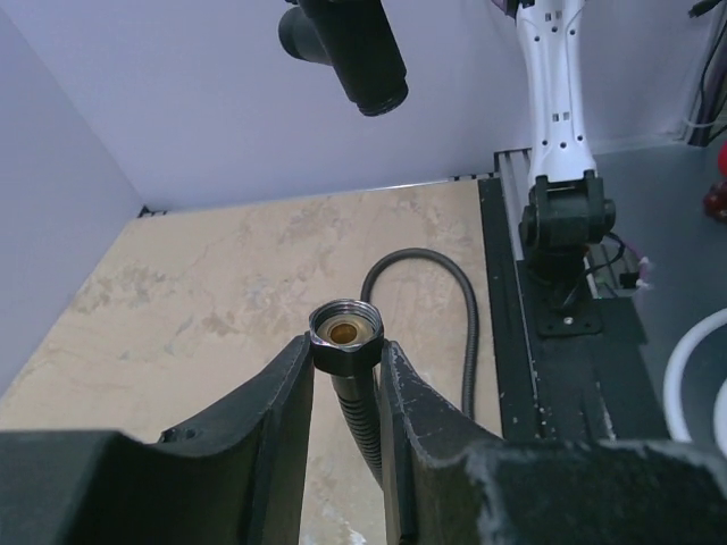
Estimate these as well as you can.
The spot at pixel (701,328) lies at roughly 46 cm from the camera.
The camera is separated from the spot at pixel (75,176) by 80 cm.
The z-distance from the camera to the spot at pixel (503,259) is 62 cm.
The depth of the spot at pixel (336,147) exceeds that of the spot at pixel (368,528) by 39 cm.
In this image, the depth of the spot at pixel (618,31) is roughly 61 cm.
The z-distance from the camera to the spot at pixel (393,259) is 66 cm.
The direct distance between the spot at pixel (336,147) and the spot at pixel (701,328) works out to 61 cm.
